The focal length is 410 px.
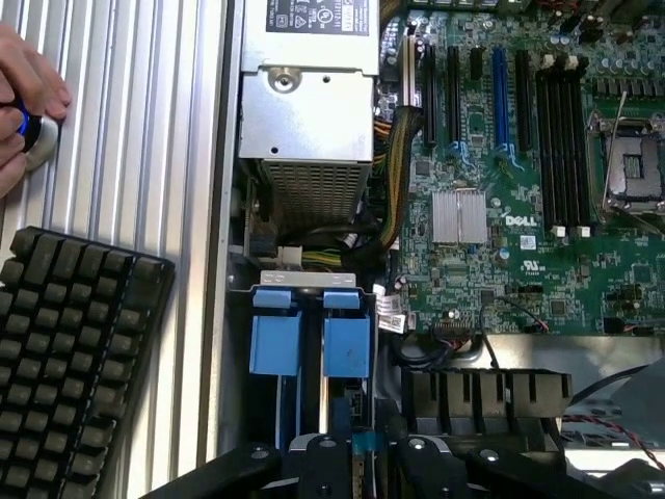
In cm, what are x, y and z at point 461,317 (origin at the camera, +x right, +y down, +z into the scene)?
(10.3, 5.0, 32.2)

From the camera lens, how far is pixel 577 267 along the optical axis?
1.087 feet

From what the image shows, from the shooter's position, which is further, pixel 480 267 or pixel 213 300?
pixel 480 267

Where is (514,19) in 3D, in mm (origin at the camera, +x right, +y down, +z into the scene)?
(164, -210, 362)

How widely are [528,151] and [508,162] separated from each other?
20 millimetres

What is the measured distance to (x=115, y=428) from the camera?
0.304 metres

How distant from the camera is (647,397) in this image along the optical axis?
263 millimetres

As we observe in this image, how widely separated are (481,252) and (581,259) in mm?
84

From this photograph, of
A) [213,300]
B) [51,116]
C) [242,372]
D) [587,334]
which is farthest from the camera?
[51,116]

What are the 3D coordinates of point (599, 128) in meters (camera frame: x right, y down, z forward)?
(0.229, -0.108, 0.347)

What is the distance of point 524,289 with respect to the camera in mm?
325

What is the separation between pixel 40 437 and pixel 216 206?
0.808 ft

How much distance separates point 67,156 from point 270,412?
0.300m

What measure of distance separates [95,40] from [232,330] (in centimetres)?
34.9

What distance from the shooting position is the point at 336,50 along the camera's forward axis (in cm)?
19.4

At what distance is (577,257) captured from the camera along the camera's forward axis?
13.09 inches

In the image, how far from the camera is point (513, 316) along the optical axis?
0.324 meters

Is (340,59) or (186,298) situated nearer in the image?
(340,59)

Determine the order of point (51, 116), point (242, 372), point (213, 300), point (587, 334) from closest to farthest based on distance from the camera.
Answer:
point (213, 300) → point (242, 372) → point (587, 334) → point (51, 116)

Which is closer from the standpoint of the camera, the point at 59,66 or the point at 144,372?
the point at 144,372

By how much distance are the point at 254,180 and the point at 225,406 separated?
0.111 m

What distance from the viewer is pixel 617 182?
13.41 inches

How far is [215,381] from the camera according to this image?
0.546ft
